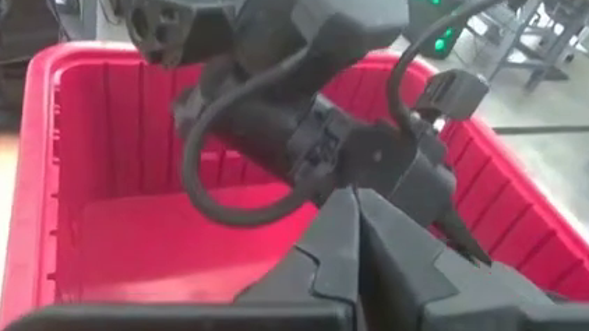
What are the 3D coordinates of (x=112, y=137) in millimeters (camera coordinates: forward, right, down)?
(483, -191, -30)

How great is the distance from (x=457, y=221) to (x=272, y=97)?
5.66 inches

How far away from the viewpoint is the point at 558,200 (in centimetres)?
262.1

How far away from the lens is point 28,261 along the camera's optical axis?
0.268 m

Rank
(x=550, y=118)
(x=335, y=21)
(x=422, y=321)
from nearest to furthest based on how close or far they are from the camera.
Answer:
(x=422, y=321), (x=335, y=21), (x=550, y=118)

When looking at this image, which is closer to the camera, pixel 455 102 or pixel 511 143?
pixel 455 102

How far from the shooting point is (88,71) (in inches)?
16.77

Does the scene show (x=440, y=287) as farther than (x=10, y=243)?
No

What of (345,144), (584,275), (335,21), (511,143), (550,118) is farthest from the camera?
(550,118)

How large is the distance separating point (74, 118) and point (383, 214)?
1.353 feet

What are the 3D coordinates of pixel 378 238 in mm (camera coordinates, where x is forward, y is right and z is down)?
(83, 15, 13)

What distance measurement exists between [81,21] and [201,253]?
1.966m

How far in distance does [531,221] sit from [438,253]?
0.418 m

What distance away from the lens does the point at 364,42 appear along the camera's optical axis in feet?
0.688

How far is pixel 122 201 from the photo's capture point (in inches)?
21.82

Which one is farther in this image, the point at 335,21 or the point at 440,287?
the point at 335,21

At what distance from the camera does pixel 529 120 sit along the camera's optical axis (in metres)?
3.264

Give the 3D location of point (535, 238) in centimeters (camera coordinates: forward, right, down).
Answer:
(43.4, 23.4, 7.0)

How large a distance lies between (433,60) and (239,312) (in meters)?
3.805

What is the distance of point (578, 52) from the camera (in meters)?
4.857

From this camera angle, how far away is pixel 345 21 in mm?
197

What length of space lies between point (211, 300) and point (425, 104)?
1.090 ft

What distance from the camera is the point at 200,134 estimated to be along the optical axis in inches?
10.43
